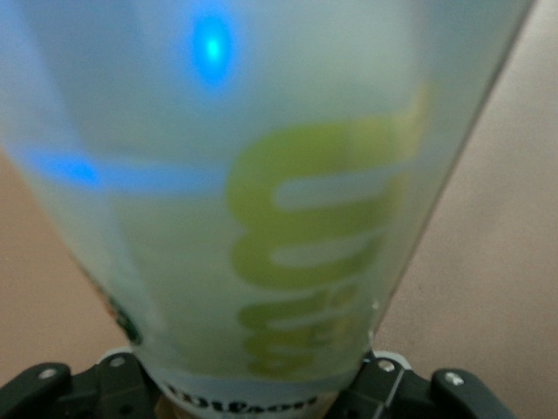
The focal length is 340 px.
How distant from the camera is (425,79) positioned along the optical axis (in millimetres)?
93

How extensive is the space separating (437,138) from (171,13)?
0.172 metres

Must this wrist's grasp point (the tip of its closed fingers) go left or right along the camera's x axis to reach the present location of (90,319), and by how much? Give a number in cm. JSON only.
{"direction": "left", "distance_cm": 9.2}

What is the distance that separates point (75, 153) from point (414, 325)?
180 millimetres

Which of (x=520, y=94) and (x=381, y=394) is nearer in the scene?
(x=381, y=394)

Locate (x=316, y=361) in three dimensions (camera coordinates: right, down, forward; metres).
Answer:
(0.006, 0.028, 0.063)

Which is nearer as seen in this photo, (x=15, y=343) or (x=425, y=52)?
(x=425, y=52)

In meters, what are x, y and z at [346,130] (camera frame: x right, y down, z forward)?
(0.009, -0.012, 0.048)

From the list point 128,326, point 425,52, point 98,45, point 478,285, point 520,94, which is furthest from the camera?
point 520,94

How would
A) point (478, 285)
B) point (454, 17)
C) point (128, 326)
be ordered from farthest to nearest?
point (478, 285), point (454, 17), point (128, 326)

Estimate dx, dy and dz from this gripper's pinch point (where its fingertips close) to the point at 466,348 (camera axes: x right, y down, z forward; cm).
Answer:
(10.4, 0.7, 0.6)

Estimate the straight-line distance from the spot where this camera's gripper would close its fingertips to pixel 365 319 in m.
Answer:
0.057

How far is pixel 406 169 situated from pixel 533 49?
0.514 m

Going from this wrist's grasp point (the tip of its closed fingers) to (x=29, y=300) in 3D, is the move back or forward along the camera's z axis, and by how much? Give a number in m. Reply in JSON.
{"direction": "forward", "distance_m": 0.022}

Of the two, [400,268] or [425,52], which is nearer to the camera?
[425,52]

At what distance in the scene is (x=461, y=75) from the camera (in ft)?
0.531

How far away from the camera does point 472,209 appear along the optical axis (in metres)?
0.245

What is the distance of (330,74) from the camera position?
45mm

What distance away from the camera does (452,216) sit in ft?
0.783

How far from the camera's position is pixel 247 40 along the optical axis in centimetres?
4.1

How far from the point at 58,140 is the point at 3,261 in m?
0.215

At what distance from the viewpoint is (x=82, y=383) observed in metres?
0.106

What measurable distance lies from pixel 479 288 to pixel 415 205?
0.215ft

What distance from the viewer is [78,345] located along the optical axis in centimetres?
16.9

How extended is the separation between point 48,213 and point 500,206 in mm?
324

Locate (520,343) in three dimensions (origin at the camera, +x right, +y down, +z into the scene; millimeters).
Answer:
(123, 67, 172)

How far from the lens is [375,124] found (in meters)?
0.054
